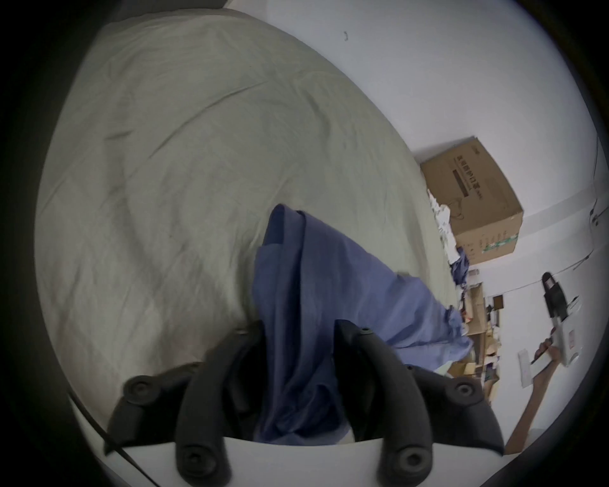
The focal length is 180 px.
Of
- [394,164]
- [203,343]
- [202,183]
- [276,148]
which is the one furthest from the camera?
[394,164]

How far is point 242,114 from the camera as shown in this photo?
0.561ft

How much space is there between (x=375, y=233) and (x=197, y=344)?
27.3 cm

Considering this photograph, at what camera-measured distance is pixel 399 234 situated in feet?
1.141

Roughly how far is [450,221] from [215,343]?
1027 mm

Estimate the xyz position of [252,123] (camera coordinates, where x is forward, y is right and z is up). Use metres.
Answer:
(0.178, -0.062, 0.144)

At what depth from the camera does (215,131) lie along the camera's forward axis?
14.3cm

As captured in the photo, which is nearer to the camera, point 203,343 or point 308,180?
point 203,343

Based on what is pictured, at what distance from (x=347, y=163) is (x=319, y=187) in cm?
11.4

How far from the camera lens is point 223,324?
0.356 feet

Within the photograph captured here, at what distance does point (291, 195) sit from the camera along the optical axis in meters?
0.183

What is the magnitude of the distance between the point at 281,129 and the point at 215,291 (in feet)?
0.685

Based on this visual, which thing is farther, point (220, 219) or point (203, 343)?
point (220, 219)

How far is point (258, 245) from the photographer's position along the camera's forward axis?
0.474ft

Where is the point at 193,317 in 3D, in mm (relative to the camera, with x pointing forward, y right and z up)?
(98, -74, -49)

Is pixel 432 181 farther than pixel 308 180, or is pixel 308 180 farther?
pixel 432 181

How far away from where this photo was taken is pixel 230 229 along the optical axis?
133mm

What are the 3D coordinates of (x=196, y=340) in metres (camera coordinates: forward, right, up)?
(0.094, -0.071, -0.064)

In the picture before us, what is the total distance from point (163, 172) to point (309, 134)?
21.2cm

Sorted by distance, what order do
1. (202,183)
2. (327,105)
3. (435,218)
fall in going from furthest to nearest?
(435,218)
(327,105)
(202,183)

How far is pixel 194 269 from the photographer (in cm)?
10.8

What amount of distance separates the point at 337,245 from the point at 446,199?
3.289 feet

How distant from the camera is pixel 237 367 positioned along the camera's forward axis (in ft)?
0.201
